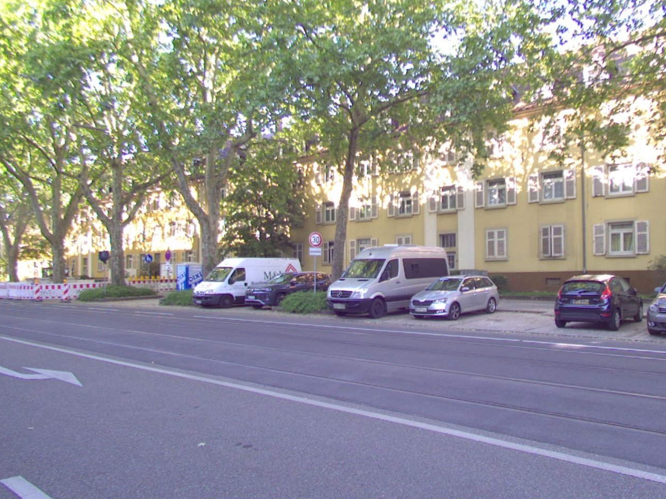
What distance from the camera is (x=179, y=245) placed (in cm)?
5287

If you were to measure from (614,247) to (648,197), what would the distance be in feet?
9.58

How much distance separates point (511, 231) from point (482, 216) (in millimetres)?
2112

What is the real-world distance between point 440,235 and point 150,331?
69.1 ft

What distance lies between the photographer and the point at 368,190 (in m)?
36.5

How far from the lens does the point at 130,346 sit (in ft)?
37.4

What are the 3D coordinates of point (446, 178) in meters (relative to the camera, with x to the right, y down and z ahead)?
(7.06, -4.28, 31.83)

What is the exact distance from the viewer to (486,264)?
29799 millimetres

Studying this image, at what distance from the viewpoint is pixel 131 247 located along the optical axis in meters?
59.8

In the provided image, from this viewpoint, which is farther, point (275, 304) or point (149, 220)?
point (149, 220)

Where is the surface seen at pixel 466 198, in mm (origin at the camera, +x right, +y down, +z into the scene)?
(8013, -2957, 30768)

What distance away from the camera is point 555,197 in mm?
27301

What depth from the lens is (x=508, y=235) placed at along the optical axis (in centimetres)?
2879

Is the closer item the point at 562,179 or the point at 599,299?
the point at 599,299

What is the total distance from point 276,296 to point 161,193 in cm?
3641

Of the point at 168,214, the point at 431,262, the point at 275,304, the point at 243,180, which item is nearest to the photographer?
the point at 431,262

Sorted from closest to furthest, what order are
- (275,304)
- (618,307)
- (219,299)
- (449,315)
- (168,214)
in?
(618,307), (449,315), (275,304), (219,299), (168,214)

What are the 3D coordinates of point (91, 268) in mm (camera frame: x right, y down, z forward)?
(-28926, 2354, 66804)

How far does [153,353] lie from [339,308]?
8732mm

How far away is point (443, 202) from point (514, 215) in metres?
5.23

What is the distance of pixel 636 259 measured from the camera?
78.7ft

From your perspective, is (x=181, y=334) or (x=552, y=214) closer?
(x=181, y=334)

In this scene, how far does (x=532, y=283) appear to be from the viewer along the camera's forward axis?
90.9 feet
